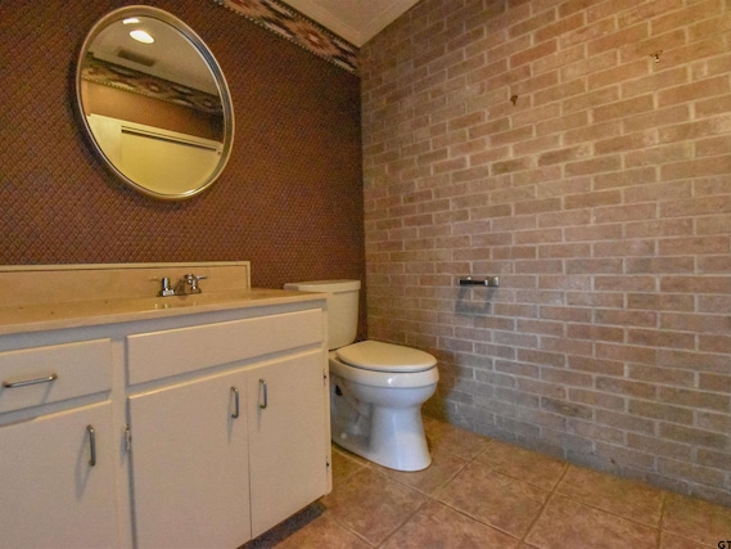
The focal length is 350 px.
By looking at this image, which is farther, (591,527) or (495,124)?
(495,124)

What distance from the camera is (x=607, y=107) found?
149cm

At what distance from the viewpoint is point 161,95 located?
145 cm

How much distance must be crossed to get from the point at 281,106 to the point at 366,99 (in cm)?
66

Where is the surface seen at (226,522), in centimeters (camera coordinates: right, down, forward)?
(-40, 71, 100)

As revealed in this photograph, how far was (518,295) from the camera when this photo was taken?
1.74 meters

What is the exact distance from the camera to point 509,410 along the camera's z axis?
70.6 inches

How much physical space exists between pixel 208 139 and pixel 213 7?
2.00 feet

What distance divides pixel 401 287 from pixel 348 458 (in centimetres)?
98

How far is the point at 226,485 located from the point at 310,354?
45 centimetres

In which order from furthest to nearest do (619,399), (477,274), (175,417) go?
(477,274) > (619,399) > (175,417)

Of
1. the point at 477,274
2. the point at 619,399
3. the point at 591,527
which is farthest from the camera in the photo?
the point at 477,274

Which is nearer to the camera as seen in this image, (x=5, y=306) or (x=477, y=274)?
(x=5, y=306)

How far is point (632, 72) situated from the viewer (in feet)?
4.70

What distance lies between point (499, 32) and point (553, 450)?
198 centimetres

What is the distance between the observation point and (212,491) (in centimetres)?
97

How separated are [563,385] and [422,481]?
762 mm

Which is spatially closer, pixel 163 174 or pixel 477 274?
pixel 163 174

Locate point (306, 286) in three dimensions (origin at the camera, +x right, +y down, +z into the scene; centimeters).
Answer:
(-29, 6, 173)

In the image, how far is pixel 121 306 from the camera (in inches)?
39.2

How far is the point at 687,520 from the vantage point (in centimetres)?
127

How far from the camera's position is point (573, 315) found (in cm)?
159

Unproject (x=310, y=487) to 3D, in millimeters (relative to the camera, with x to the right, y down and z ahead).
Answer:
(-194, 740, 1223)
